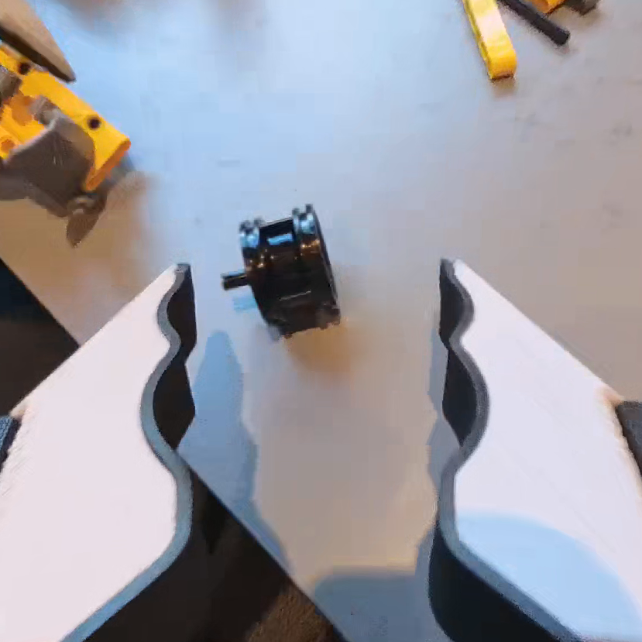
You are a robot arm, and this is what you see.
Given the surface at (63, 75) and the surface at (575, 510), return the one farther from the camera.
the surface at (63, 75)
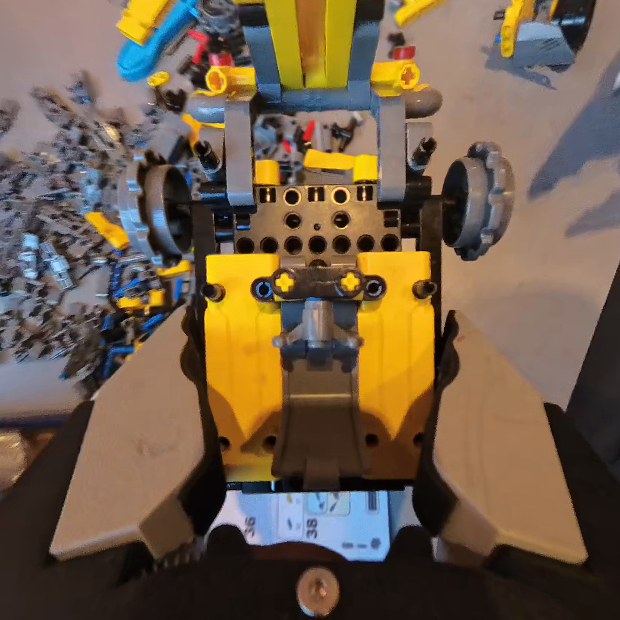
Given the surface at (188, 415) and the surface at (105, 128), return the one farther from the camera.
the surface at (105, 128)
